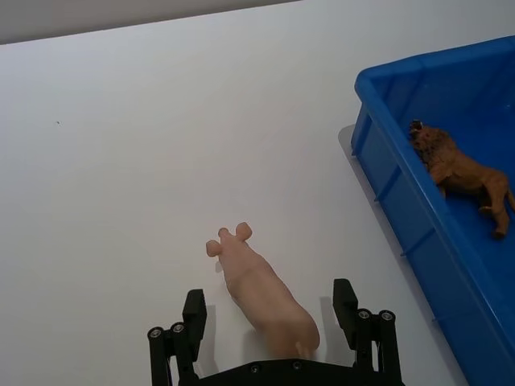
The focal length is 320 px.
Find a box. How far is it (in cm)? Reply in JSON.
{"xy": [384, 164], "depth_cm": 21.8}
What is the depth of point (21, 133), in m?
0.24
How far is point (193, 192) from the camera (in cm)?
23.1
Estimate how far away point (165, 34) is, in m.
0.29
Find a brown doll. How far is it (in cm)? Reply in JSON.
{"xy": [463, 173], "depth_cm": 23.3}
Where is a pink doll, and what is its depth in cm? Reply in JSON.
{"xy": [252, 274], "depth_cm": 19.0}
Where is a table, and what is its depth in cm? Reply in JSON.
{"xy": [121, 161], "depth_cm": 23.5}
